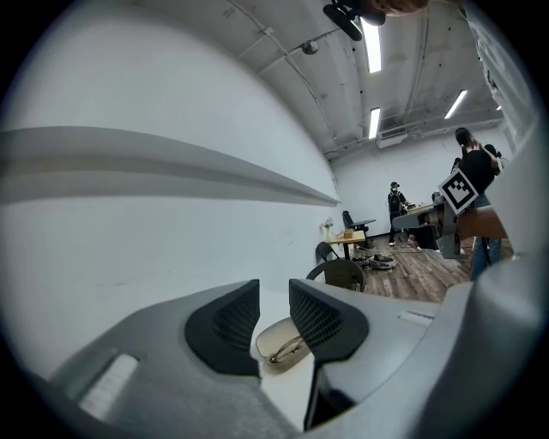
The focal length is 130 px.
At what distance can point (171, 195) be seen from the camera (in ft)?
1.462

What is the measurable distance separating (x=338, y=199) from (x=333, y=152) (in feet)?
5.344

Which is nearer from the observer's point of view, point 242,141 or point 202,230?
point 202,230

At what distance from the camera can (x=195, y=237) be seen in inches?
19.58

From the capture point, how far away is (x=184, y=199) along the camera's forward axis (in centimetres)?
49.2

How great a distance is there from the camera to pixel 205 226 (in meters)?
0.547

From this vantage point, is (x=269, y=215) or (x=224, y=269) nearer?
(x=224, y=269)

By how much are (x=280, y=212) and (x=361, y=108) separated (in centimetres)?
341.8

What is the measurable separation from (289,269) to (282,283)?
0.478 feet

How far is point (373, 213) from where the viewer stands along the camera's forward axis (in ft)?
12.757

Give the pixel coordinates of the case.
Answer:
(277, 340)

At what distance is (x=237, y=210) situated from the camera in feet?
2.373

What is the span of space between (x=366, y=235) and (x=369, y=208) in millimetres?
954

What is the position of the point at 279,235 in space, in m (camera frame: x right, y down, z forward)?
(0.041, 0.151, 1.011)

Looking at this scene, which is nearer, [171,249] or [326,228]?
[171,249]

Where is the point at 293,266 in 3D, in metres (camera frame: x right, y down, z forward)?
(0.174, 0.442, 1.089)

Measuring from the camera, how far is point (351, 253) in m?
2.485

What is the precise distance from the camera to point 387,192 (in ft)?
11.787
